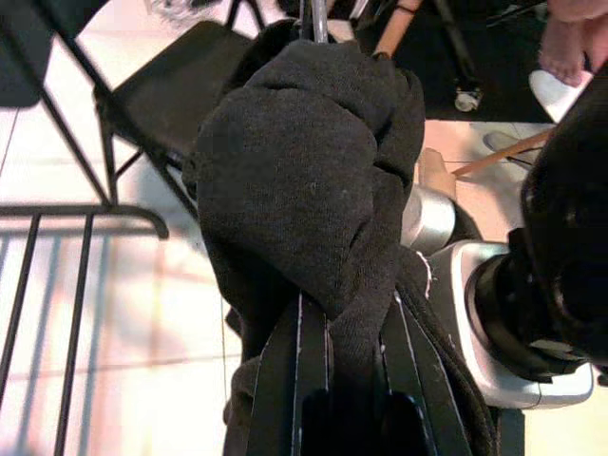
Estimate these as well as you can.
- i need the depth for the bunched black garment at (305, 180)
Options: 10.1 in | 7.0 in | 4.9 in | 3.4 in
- 3.4 in
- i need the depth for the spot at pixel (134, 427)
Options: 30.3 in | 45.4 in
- 30.3 in
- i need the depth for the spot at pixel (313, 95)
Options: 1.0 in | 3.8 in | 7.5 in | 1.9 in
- 3.8 in
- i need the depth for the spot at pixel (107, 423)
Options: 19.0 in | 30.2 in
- 30.2 in
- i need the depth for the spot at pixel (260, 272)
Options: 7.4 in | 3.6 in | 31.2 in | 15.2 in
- 3.6 in
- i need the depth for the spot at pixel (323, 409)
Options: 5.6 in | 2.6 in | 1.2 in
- 2.6 in
